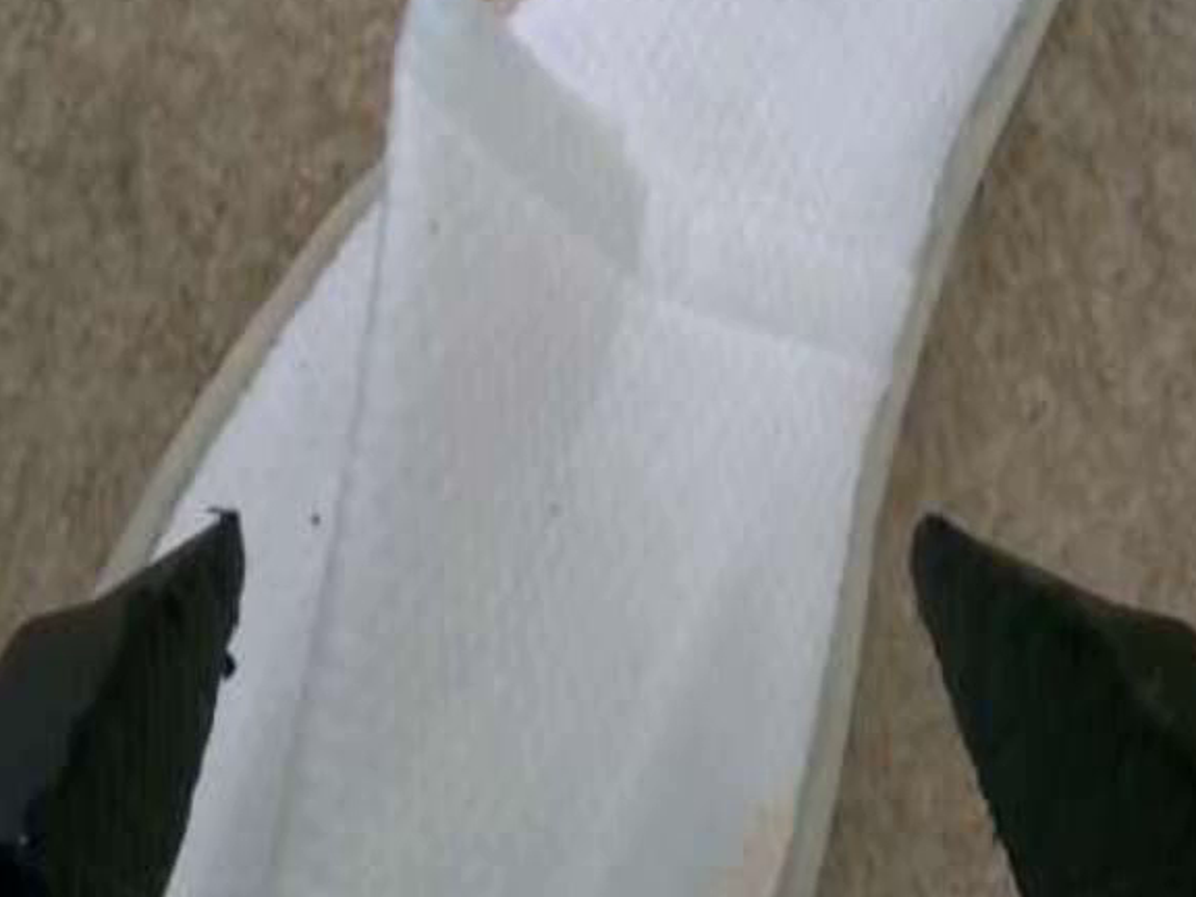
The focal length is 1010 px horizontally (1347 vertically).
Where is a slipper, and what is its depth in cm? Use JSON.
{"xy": [545, 441], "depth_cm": 14.9}
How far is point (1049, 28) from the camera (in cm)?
21.8
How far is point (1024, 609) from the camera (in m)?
0.11
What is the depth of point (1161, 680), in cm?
9.4
